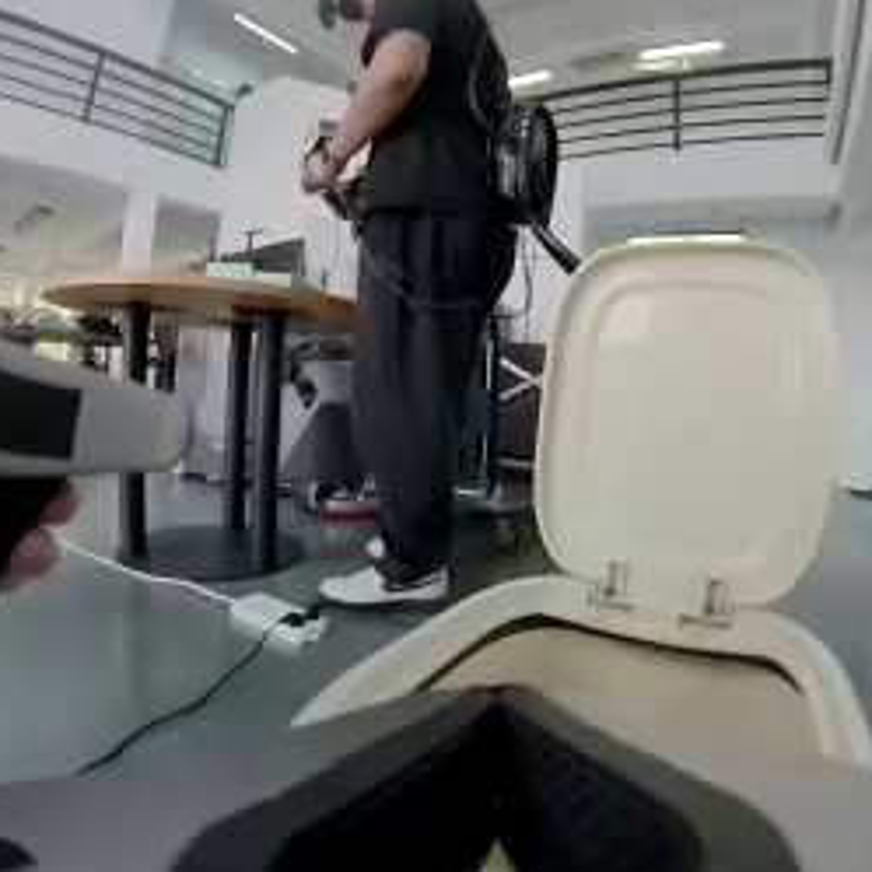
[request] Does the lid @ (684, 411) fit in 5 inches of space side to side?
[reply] no
